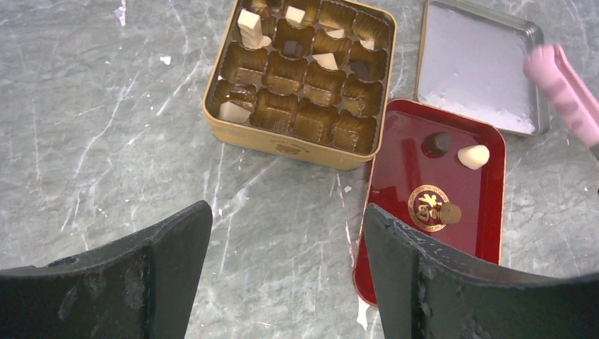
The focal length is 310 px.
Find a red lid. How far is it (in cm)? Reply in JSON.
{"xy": [395, 170], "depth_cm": 36.7}
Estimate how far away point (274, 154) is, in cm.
34.9
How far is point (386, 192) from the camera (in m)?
0.359
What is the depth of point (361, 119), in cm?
32.6
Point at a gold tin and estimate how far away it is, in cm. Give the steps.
Location: (299, 145)
Endpoints: (217, 55), (387, 94)
Span in the image = sqrt((387 - 217)**2 + (94 - 55)**2) = 174 px
Physical span ~ 18.2 cm
Distance from the camera = focal length * physical span / span in the image = 310 * 18.2 / 174 = 32.4 cm
